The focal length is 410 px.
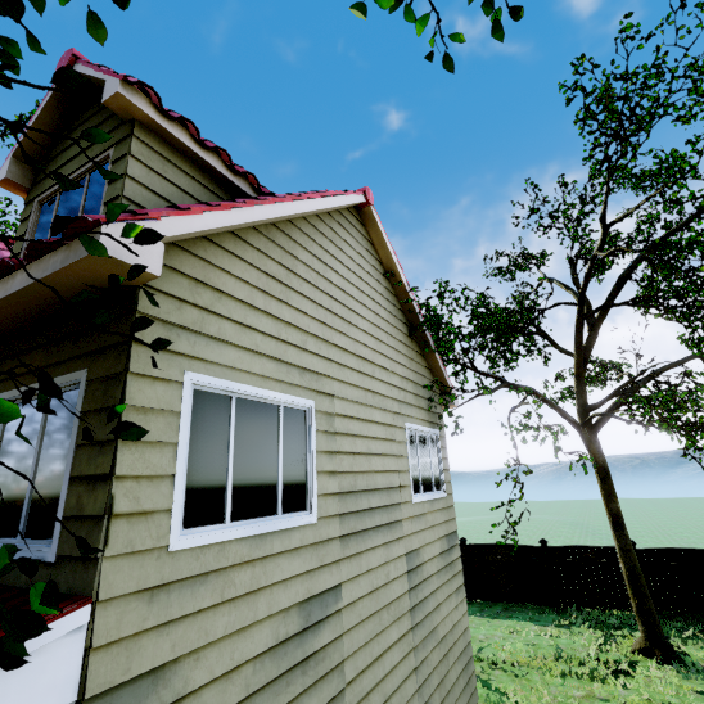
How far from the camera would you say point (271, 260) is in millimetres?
4988

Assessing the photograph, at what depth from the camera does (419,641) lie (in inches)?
260

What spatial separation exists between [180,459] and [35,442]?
1.37m

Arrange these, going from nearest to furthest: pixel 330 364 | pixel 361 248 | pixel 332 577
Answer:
pixel 332 577, pixel 330 364, pixel 361 248

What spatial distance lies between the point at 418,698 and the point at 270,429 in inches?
191

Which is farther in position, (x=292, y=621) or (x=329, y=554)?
(x=329, y=554)

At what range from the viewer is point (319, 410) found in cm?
534

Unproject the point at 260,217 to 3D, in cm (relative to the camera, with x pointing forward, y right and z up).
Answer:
(446, -102, 149)

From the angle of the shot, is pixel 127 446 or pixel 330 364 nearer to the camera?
pixel 127 446

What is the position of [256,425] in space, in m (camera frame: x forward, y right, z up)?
(4.32, -1.00, -0.76)

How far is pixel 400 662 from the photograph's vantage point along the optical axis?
5.98 m

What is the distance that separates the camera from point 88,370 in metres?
3.36

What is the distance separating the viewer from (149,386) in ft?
10.7

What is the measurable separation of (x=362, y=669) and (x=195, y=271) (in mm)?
4988

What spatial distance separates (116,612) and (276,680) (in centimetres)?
192

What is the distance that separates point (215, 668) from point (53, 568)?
1458 millimetres

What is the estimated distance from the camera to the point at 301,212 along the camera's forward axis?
528cm

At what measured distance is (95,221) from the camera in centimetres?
283

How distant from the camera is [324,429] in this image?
533 cm

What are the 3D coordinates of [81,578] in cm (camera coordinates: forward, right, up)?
(279, -179, -149)

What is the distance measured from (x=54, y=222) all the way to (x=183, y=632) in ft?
9.76

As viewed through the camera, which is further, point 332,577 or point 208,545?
point 332,577

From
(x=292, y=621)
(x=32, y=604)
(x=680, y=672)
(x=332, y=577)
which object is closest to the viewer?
(x=32, y=604)
